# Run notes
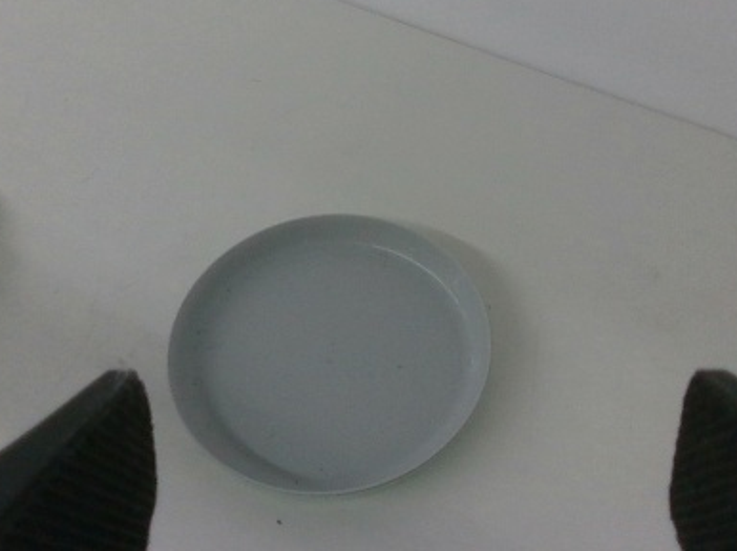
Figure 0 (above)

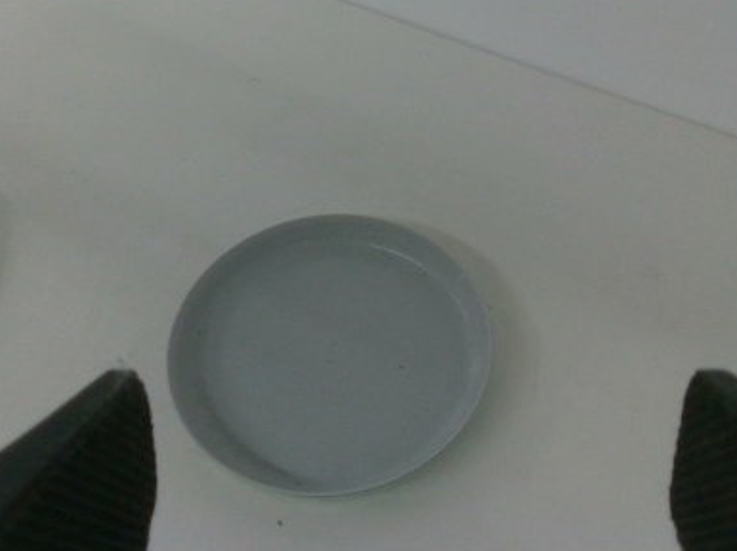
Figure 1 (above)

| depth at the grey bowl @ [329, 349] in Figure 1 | 51.5 centimeters |
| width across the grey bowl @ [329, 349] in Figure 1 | 18.9 centimeters |
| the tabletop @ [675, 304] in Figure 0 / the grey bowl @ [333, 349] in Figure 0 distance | 21.1 centimeters |
